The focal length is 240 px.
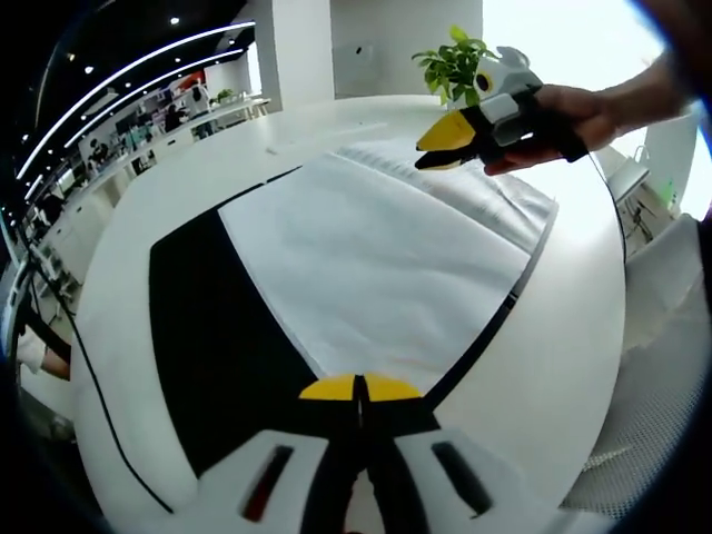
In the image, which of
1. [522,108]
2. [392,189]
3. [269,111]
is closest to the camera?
[522,108]

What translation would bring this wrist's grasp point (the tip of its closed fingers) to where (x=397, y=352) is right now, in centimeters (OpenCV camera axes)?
(1.9, -0.9, 1.4)

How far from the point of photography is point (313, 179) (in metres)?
0.275

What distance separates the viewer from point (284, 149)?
0.391 metres

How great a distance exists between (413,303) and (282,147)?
1.335ft

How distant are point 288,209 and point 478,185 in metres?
0.226

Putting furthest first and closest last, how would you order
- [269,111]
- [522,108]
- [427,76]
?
[269,111] → [427,76] → [522,108]

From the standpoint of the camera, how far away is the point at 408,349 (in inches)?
5.12

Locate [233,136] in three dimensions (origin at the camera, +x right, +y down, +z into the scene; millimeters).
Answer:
(-393, -409, 573)

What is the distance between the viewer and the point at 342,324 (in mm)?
144

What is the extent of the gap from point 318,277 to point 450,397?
0.396 feet

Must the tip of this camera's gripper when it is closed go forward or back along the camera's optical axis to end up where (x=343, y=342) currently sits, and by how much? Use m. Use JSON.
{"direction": "forward", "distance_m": 0.020}

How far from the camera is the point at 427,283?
0.161 meters

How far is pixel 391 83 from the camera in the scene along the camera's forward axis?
2.261 meters

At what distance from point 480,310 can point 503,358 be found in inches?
1.47

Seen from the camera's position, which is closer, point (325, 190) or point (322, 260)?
point (322, 260)

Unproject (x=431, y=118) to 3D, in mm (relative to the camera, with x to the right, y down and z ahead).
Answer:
(216, -445, 577)

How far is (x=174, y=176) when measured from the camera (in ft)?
1.320

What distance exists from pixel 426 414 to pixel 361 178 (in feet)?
0.823

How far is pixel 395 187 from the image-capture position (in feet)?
0.804

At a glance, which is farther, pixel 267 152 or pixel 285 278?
pixel 267 152

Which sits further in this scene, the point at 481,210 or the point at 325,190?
the point at 325,190

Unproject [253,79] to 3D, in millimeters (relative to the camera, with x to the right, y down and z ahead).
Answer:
(-2551, -4524, 3856)

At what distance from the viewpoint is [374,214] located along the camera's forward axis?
21.6 cm

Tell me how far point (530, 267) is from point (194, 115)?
4.739 metres

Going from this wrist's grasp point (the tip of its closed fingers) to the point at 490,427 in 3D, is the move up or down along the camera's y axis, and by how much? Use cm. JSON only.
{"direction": "down", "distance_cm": 3.2}

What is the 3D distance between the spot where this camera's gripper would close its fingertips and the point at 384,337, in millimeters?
29
